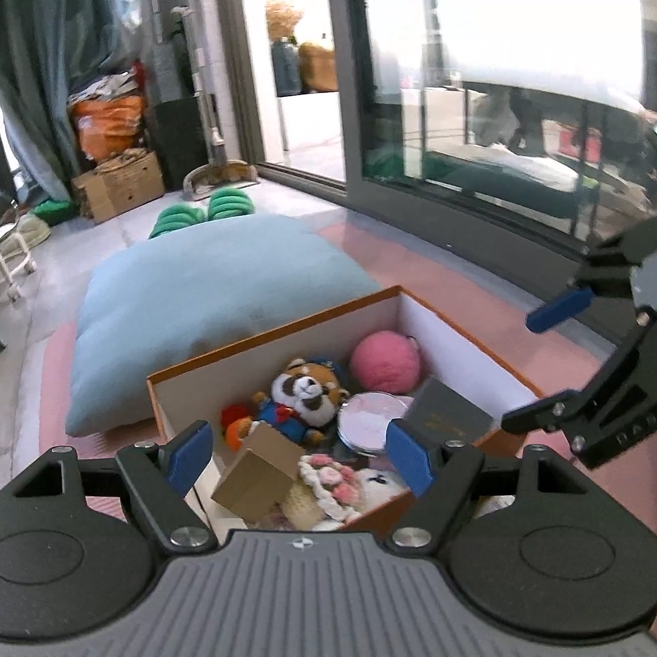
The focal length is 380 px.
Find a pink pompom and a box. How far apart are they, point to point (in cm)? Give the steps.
Pink pompom: pixel (385, 362), depth ≈ 38.3 cm
Box: pixel (110, 193), depth ≈ 111.2 cm
Difference in the image plane ≈ 95.2 cm
Depth difference = 111.2 - 38.3 = 72.9 cm
Total distance = √(difference in the image plane² + depth difference²) = √(95.2² + 72.9²) = 119.9 cm
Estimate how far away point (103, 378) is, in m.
0.379
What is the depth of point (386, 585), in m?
0.050
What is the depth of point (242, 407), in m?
0.374
